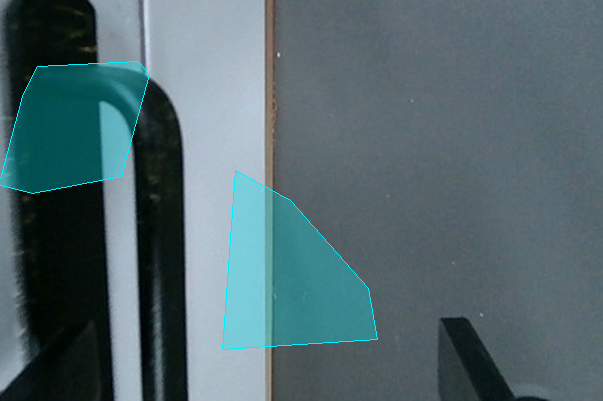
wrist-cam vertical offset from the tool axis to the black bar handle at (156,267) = Up 3.2 centimetres
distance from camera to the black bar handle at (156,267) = 14.4 centimetres
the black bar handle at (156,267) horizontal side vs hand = Left
